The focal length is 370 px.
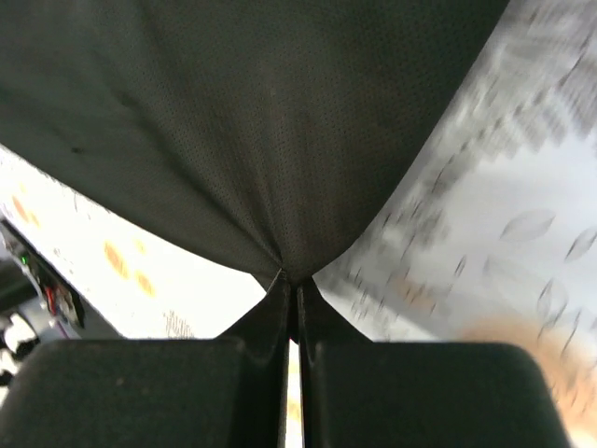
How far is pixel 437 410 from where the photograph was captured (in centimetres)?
3.0

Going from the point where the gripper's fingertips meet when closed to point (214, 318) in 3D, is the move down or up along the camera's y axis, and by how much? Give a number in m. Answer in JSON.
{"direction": "down", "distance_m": 0.040}

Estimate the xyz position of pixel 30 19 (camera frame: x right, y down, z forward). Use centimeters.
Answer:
(-13.5, -10.5, 18.3)

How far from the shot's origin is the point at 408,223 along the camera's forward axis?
125mm

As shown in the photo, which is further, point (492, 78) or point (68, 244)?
point (68, 244)

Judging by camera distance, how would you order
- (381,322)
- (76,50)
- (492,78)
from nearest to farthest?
(492,78) → (381,322) → (76,50)

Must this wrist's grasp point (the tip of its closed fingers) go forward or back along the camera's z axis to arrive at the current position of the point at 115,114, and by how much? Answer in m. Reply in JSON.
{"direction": "forward", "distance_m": 0.027}

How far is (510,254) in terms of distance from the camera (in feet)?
0.355

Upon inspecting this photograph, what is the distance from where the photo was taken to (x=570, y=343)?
0.108 metres

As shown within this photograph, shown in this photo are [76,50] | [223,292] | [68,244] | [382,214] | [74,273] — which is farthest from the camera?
[74,273]

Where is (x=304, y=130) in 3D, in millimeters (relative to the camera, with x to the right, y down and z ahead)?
(2, -33, 123)

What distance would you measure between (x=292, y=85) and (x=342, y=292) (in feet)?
0.282

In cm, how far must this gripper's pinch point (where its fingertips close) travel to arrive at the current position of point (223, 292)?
8.3

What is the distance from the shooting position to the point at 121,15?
0.501ft

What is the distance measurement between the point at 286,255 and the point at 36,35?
173mm

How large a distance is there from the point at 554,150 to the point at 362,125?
0.168 feet

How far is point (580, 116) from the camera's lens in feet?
0.281

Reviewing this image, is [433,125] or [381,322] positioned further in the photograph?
[381,322]

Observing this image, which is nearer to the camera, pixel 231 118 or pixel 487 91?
pixel 487 91

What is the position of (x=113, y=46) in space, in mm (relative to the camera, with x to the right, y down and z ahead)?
(-82, -81, 161)

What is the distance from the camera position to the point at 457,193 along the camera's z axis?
11.1cm

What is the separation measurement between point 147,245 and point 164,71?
0.140m

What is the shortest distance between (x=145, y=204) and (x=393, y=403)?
16.5 centimetres

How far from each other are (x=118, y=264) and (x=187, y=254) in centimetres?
11.5

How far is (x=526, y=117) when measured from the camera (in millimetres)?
92

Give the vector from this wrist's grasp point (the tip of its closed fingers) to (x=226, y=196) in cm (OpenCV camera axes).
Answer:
(-2.8, -3.2, 0.1)

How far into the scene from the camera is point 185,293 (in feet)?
0.819
